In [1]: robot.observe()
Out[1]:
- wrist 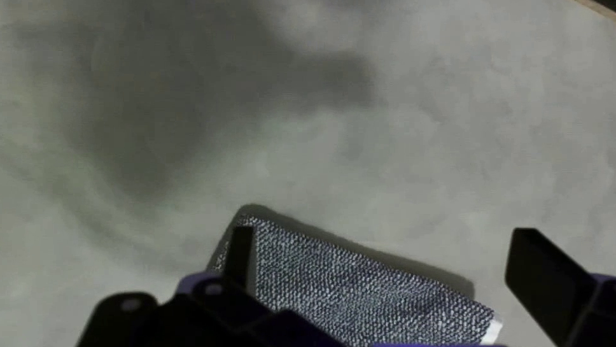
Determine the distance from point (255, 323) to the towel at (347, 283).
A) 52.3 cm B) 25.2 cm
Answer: B) 25.2 cm
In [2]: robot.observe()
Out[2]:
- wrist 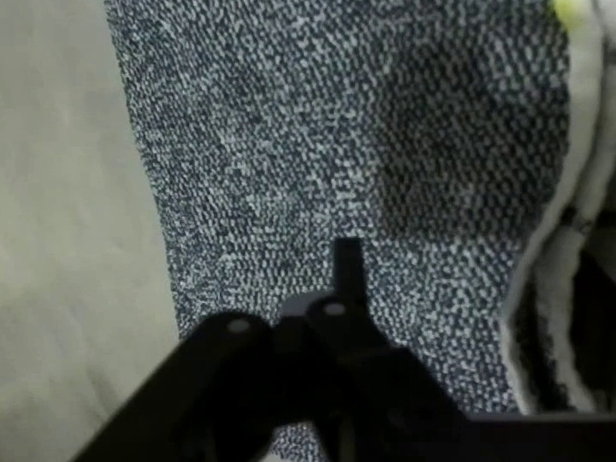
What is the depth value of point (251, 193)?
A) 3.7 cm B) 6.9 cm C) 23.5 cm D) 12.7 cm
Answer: C) 23.5 cm
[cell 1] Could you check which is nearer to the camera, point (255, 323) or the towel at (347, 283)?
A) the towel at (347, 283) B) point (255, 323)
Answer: B) point (255, 323)
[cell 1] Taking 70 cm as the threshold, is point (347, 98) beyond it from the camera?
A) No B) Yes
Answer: A) No
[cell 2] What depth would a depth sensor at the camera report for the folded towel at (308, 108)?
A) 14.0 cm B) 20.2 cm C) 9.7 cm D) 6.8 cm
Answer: B) 20.2 cm
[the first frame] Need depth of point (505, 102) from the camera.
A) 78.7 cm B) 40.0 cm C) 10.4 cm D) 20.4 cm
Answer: B) 40.0 cm
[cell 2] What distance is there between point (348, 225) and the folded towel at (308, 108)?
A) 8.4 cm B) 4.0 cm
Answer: B) 4.0 cm
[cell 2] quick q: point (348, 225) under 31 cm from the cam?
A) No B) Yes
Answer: B) Yes
